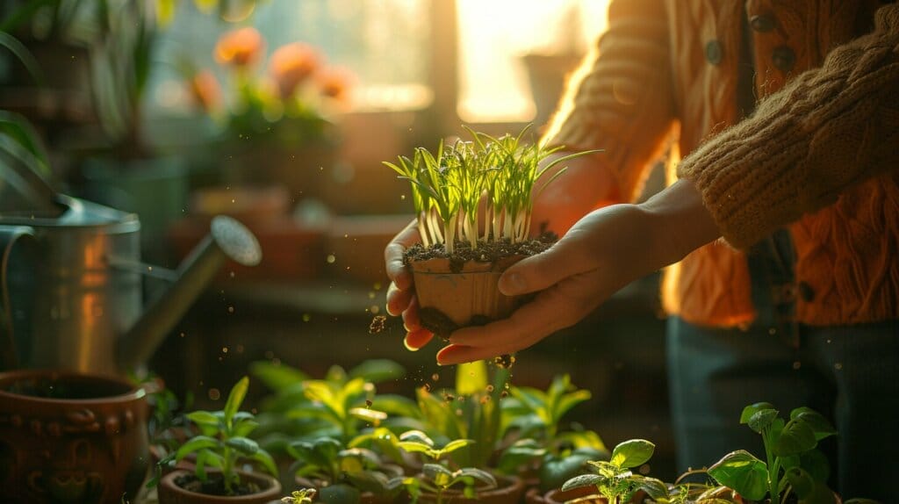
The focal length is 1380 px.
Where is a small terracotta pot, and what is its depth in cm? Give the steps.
Position in the image: (461, 294)
Opposite edges: (415, 295), (522, 297)
Size in pixels = √((522 − 415)² + (297 − 295)²) = 107 px
True size ≈ 7.6 cm
Distance from the camera = focal length × true size / size in pixels = 1380 × 7.6 / 107 = 98.0 cm
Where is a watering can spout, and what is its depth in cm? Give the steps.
Position in the image: (187, 287)
Opposite edges: (118, 363), (242, 225)
Size in pixels = √((242 − 118)² + (363 − 225)²) = 186 px
True size ≈ 16.7 cm
Distance from the camera = focal length × true size / size in pixels = 1380 × 16.7 / 186 = 123.9 cm
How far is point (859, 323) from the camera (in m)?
1.15
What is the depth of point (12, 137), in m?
1.32
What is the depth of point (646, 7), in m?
1.23
